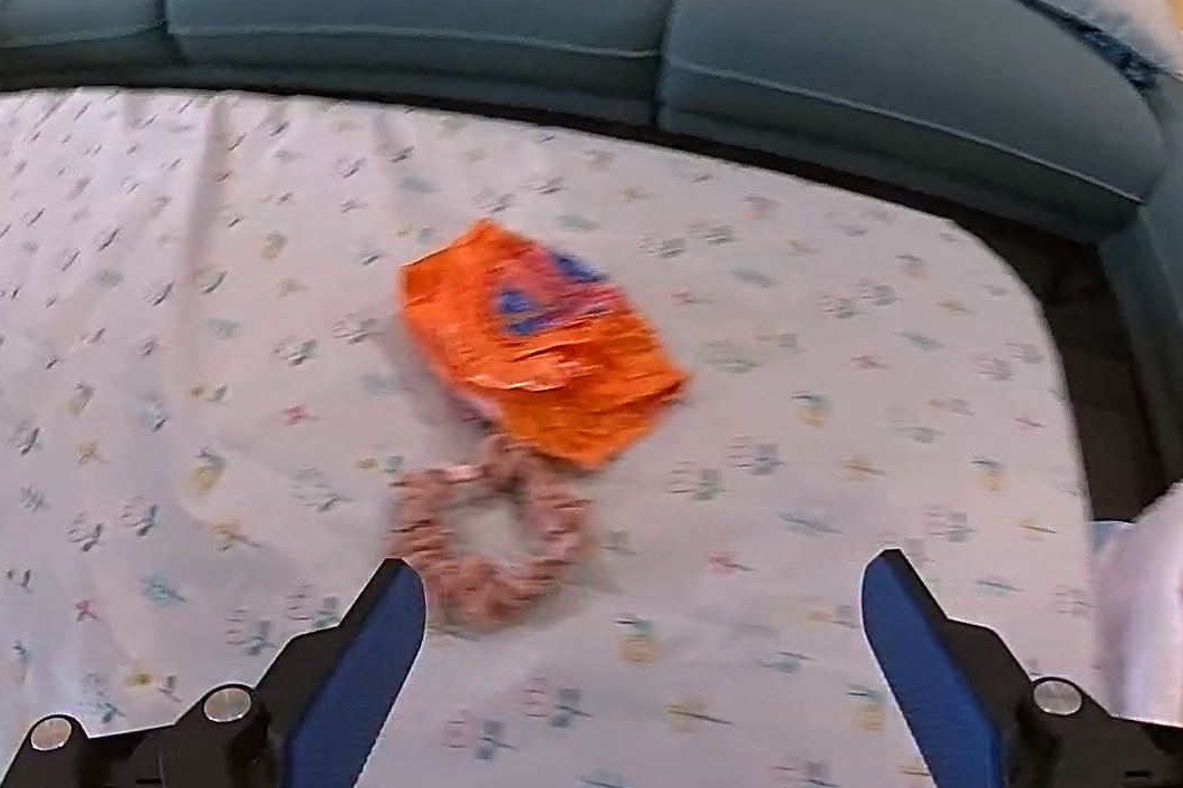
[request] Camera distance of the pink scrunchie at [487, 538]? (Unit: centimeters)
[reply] 25.9
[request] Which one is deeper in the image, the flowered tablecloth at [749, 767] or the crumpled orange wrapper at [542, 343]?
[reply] crumpled orange wrapper
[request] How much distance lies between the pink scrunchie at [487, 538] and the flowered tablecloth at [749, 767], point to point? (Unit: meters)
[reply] 0.133
